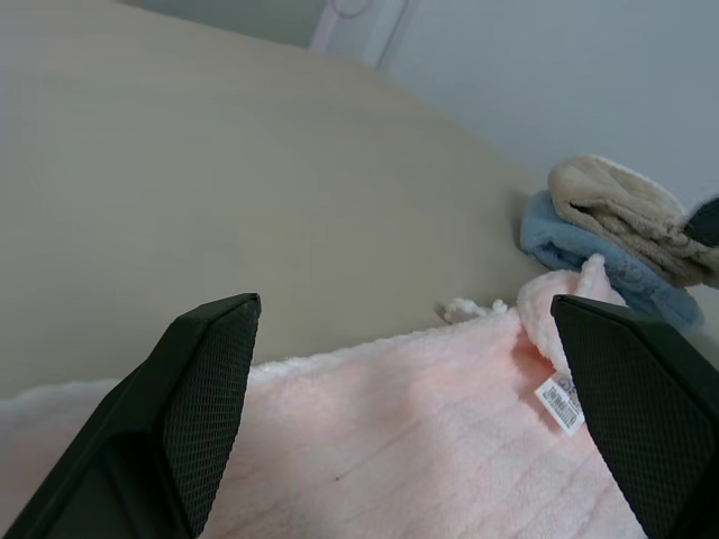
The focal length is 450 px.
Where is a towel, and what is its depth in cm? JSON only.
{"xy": [608, 199], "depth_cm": 34.7}
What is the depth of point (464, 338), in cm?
21.1
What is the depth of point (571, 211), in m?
0.35
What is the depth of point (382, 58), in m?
0.83
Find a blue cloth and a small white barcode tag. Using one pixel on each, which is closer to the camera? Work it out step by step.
Blue cloth: at (553, 240), depth ~ 35.9 cm
Small white barcode tag: at (557, 392), depth ~ 20.6 cm
Depths: 20.6 < 35.9
Closer: small white barcode tag
